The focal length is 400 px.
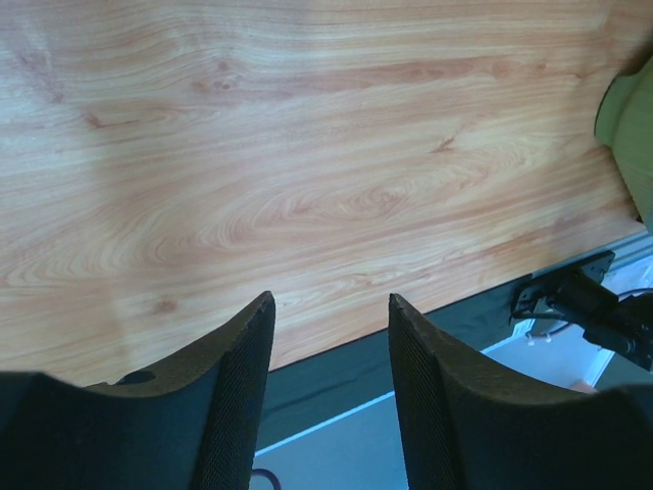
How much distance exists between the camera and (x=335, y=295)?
378 mm

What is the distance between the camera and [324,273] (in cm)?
35.6

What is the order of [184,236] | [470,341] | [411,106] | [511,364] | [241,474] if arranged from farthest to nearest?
[511,364] → [470,341] → [411,106] → [184,236] → [241,474]

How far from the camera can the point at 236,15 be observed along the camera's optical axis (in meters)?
0.221

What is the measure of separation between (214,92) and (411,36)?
141 millimetres

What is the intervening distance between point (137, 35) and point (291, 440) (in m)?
0.429

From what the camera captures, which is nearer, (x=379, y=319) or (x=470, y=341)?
(x=379, y=319)

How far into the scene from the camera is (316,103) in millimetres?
269

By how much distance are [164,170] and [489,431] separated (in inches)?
9.58

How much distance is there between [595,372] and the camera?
2.883ft

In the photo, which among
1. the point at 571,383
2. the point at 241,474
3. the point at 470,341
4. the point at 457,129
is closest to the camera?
the point at 241,474

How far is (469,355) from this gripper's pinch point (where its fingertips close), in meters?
0.068

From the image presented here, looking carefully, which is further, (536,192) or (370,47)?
(536,192)

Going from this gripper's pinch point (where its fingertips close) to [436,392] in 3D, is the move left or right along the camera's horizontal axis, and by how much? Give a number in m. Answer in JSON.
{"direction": "right", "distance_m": 0.022}

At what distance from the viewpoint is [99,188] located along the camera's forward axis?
0.236 meters

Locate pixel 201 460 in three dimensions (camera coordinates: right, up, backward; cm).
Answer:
(-2.3, -3.6, -6.7)

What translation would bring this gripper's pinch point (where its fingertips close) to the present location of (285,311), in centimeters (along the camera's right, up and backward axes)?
(-4.2, -3.7, -21.0)

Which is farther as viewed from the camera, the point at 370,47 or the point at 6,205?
the point at 370,47

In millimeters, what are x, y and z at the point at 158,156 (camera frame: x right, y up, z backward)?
(-107, 56, -241)

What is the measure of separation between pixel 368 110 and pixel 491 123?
13.0cm

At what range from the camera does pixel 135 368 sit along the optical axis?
12.47 inches

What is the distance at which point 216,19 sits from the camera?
0.218 meters

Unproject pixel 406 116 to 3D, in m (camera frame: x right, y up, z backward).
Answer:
(0.057, 0.101, -0.307)

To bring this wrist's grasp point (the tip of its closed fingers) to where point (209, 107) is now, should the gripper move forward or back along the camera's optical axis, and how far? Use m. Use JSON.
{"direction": "forward", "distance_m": 0.091}

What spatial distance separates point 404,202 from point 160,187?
201 mm

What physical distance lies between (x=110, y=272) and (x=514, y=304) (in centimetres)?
48.4

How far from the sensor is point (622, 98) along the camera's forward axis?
393mm
